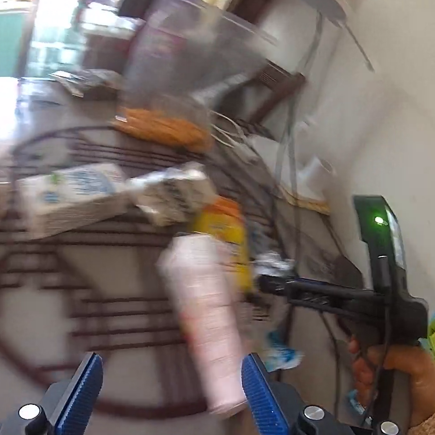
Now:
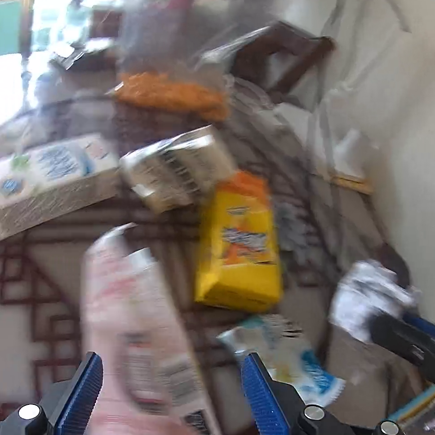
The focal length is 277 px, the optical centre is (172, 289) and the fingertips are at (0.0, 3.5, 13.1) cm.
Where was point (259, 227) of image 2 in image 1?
[234, 239]
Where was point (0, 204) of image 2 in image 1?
[42, 210]
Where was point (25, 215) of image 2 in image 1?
[60, 221]
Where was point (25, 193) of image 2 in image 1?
[62, 204]
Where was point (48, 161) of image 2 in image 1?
[76, 180]
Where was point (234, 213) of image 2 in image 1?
[216, 228]
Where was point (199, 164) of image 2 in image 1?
[192, 191]
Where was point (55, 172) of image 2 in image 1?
[84, 190]
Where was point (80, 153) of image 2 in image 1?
[103, 177]
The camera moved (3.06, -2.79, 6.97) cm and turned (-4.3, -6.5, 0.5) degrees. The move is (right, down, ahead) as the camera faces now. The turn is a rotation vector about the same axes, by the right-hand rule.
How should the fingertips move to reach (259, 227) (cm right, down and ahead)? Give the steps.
Match in image 1: (234, 239)
Lens distortion: too large to triangulate
Estimated depth ~ 22.1 cm
Right of the camera ~ 7.3 cm
Down from the camera ~ -5.3 cm
Offset = (right, down, depth) - fingertips = (7.3, -5.3, 22.1) - (0.0, 3.5, 13.1) = (7.3, -8.8, 9.0) cm
Between the fingers? no
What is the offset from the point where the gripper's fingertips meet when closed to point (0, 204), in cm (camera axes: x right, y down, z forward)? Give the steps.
Match in image 1: (42, 210)
Lens distortion: too large to triangulate
Estimated depth ~ 16.2 cm
Right of the camera ~ -12.2 cm
Down from the camera ~ -6.1 cm
Offset = (right, down, depth) - fingertips = (-12.2, -6.1, 16.2) - (0.0, 3.5, 13.1) = (-12.2, -9.6, 3.1) cm
Between the fingers? no
